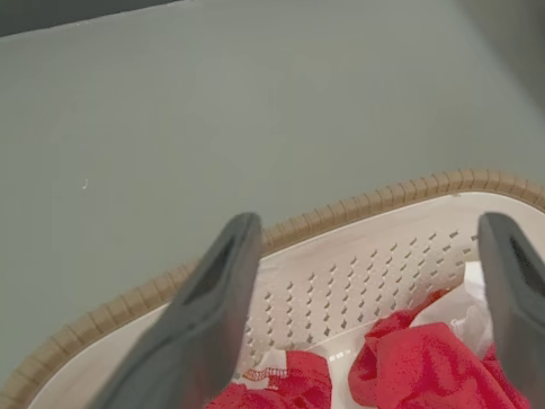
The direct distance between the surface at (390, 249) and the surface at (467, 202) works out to 5 cm.
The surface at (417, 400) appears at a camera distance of 29 cm.
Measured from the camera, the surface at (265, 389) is 32 cm away.
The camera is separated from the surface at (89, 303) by 37 cm.
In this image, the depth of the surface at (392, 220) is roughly 27 cm.
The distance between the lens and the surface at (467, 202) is 27 cm.
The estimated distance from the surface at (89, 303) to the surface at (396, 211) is 21 cm.
